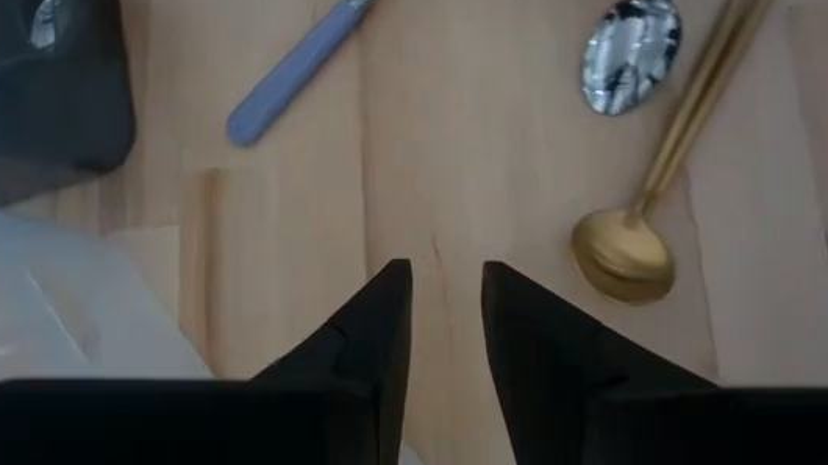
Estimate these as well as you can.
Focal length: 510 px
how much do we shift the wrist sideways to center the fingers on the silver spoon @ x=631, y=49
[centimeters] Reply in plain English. The sideways correction needed to align the end effector with the silver spoon @ x=631, y=49 is 8.4 centimeters to the right.
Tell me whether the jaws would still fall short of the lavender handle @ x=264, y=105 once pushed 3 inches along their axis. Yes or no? Yes
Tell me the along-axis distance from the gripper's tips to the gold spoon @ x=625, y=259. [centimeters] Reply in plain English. Looking down the gripper's axis, the fingertips are behind the gold spoon @ x=625, y=259 by 7.2 centimeters.
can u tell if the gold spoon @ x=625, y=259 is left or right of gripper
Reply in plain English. Relative to the end effector, the gold spoon @ x=625, y=259 falls on the right.
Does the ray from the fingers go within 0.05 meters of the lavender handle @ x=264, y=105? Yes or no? No
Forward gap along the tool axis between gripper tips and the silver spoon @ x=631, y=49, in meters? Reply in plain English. The approach depth from the fingertips to the silver spoon @ x=631, y=49 is about 0.127 meters.
